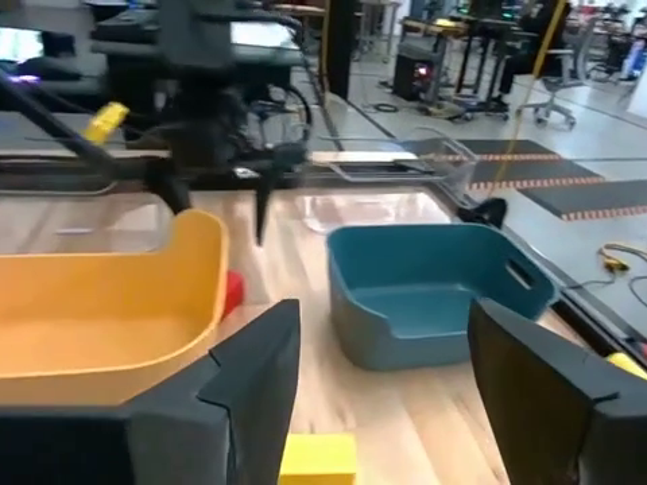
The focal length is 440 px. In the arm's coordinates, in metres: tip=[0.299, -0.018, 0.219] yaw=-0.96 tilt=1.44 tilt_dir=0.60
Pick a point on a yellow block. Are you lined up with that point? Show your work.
Yellow block: at (321, 462)
Spot straight below the gripper: below the picture
Error right in the picture ≈ -0.007 m
Error up in the picture ≈ 0.098 m
Picture right, in the arm's axes = (cos(yaw), sin(yaw)) = (cos(-0.96), sin(-0.96)) = (0.574, -0.819)
Picture up, in the arm's axes = (-sin(yaw), cos(yaw)) = (0.819, 0.574)
Move = error right × picture right + error up × picture up = -0.007 × (0.574, -0.819) + 0.098 × (0.819, 0.574) = (0.076, 0.062) m
Target = tip + move = (0.299, -0.018) + (0.076, 0.062) = (0.375, 0.044) m
Distance to move = √(0.076² + 0.062²) = 0.098 m
Lined up (within 0.02 m)? 0.098 ≥ 0.02, so no
